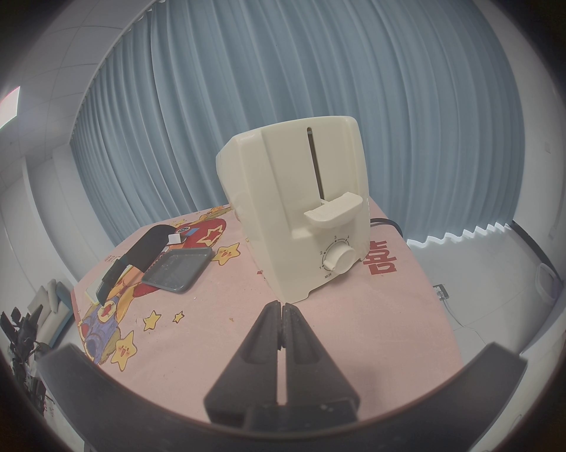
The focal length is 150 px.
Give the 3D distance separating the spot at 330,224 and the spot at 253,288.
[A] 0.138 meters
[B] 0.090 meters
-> [A] 0.138 meters
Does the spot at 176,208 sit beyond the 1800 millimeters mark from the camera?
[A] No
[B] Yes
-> [A] No
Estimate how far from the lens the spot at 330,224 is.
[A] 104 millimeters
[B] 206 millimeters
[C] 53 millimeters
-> [A] 104 millimeters
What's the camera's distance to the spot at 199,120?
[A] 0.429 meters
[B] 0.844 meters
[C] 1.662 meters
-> [B] 0.844 meters
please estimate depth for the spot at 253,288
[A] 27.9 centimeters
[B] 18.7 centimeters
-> [B] 18.7 centimeters
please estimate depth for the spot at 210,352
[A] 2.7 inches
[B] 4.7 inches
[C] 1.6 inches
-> [B] 4.7 inches
